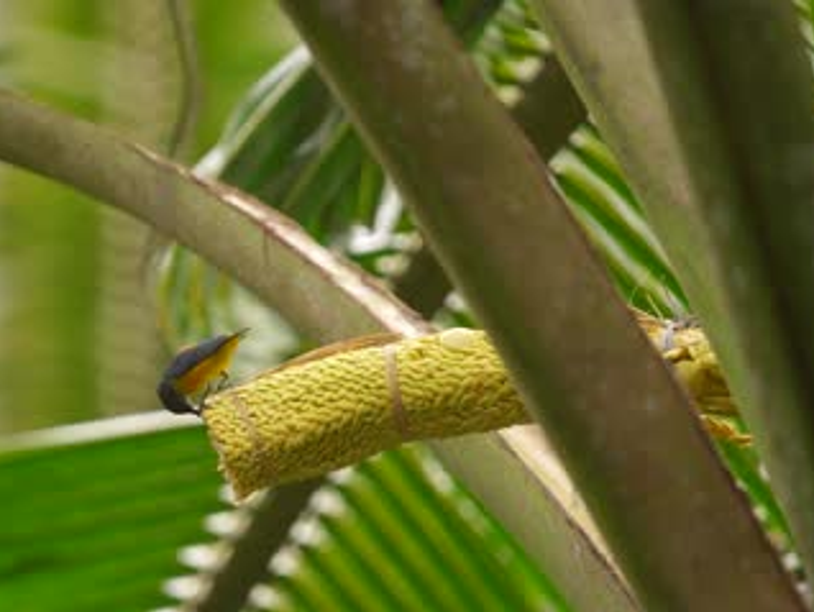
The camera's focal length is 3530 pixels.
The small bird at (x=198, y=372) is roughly 4 centimeters across.
